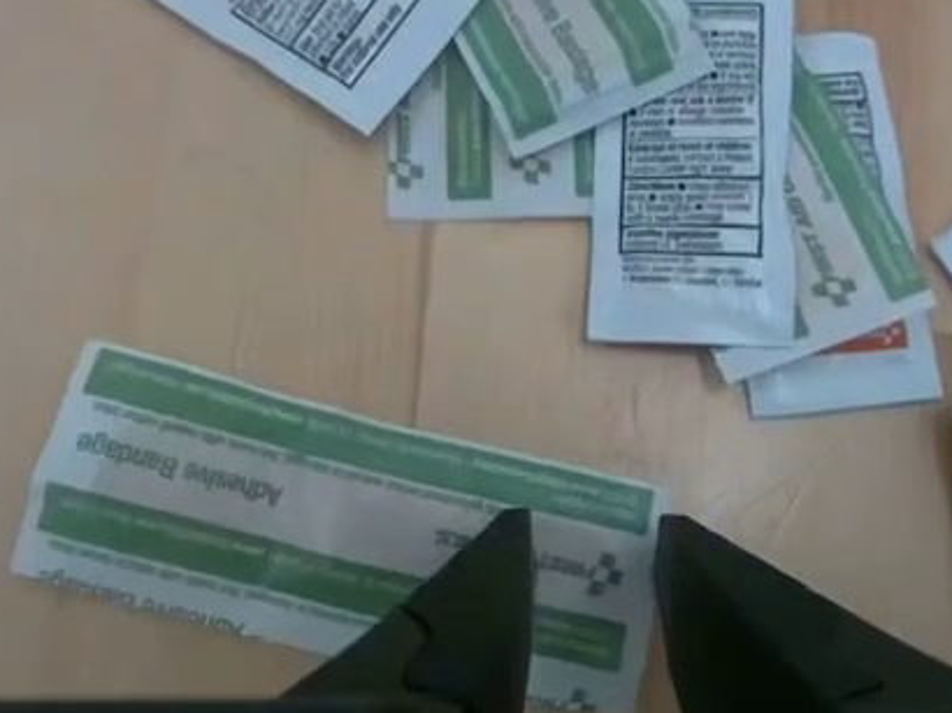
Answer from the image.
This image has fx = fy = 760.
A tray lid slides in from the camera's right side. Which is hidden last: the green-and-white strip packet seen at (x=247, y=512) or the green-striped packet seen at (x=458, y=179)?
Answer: The green-and-white strip packet
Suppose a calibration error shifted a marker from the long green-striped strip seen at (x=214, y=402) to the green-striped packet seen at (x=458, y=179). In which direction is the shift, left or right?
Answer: Right
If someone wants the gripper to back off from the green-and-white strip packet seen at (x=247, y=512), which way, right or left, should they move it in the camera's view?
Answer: Right
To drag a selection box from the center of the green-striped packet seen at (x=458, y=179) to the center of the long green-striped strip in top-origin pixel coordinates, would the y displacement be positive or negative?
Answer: Positive
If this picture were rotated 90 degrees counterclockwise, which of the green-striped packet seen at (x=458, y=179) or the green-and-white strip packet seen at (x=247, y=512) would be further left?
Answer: The green-striped packet
